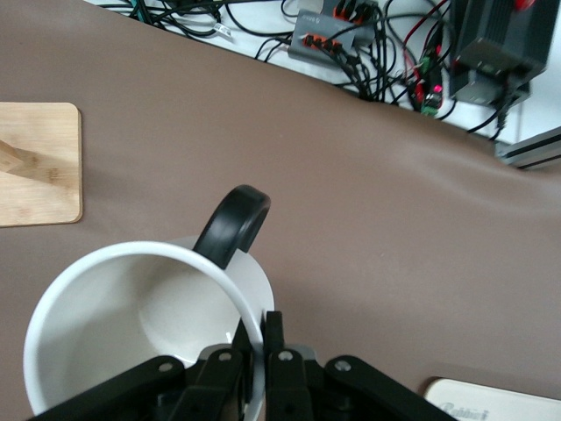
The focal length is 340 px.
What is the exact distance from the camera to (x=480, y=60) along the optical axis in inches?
20.45

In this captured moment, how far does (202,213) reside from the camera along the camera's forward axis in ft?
1.562

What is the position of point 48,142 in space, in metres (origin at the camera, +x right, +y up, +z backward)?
(-0.307, 0.094, -0.441)

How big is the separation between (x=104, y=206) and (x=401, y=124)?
46.6 centimetres

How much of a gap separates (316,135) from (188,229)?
9.44 inches

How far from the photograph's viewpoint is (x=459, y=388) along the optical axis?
1.680ft

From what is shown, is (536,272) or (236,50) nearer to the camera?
(236,50)

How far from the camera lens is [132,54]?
19.12 inches

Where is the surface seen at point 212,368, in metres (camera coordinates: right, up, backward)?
(-0.023, -0.051, -0.111)

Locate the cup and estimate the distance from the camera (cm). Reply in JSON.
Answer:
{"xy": [131, 325], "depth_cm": 18.8}

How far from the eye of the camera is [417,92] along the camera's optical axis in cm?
56.9

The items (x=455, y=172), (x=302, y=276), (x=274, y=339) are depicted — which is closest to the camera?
(x=274, y=339)

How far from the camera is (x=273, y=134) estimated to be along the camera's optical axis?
0.513m

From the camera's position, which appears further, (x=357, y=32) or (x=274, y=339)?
(x=357, y=32)

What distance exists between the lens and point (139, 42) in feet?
1.604

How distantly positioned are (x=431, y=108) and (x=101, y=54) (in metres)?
0.522

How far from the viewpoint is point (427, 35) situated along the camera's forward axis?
0.607 metres

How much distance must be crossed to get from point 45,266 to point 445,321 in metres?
0.574
